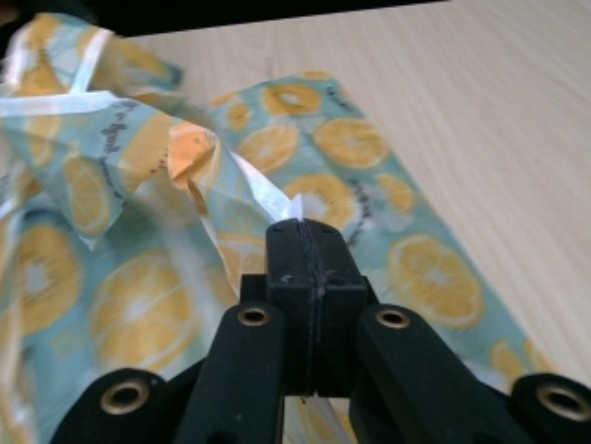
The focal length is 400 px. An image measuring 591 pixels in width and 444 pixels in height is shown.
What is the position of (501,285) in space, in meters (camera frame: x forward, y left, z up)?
(0.241, -0.117, -0.037)

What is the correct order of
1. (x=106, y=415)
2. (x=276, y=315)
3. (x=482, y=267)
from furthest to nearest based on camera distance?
(x=482, y=267)
(x=276, y=315)
(x=106, y=415)

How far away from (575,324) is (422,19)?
0.314 meters

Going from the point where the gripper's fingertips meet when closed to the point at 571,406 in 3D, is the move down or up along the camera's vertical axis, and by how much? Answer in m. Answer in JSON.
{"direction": "down", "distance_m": 0.018}

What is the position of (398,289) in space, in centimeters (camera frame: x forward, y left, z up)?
(21.3, -5.2, -3.5)

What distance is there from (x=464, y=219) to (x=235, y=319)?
0.757ft

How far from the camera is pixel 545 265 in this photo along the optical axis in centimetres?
24.9

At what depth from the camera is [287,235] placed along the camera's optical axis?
0.345ft

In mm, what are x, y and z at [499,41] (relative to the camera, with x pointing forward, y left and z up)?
(388, -188, 167)

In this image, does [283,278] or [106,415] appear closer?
[106,415]

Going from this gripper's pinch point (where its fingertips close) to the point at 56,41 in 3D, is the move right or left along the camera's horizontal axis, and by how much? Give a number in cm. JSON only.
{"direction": "left", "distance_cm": 10.3}

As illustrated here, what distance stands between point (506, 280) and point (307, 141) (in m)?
0.147

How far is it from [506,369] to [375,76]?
25.1 centimetres

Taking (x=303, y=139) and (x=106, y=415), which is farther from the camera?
(x=303, y=139)

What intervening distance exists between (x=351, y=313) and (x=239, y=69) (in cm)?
32.4

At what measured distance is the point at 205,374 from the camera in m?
0.057

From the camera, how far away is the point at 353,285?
0.261ft

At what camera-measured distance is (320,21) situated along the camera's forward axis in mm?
406

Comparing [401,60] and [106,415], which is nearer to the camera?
[106,415]

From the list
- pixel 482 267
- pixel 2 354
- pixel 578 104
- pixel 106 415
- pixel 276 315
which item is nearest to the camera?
pixel 106 415

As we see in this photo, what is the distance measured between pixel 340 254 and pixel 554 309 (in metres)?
0.197

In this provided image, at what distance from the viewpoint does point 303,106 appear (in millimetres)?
302

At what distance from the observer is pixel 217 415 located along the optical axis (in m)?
0.049

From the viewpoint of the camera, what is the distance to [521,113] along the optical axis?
0.329 meters

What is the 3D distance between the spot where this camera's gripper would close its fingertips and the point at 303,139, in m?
0.176

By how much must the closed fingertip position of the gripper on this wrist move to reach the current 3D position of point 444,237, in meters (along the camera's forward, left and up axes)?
(0.123, -0.085, -0.002)

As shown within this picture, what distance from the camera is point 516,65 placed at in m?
0.365
